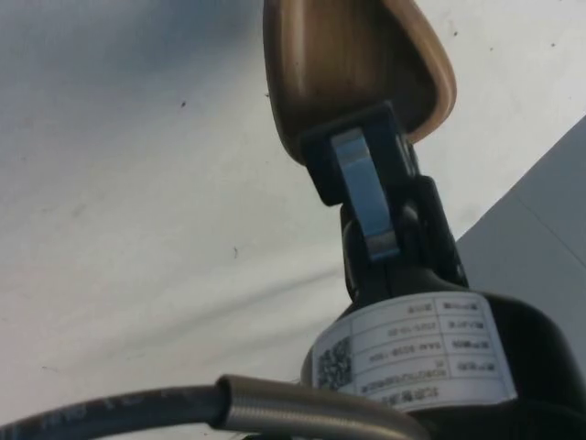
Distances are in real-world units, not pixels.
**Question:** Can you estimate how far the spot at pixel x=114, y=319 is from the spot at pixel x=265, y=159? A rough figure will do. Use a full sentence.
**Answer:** The estimated distance from the spot at pixel x=114, y=319 to the spot at pixel x=265, y=159 is 17 cm.

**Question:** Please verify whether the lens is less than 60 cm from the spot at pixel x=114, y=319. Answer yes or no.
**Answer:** yes

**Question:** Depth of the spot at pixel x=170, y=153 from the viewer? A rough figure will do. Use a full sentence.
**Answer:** The camera is separated from the spot at pixel x=170, y=153 by 32 cm.

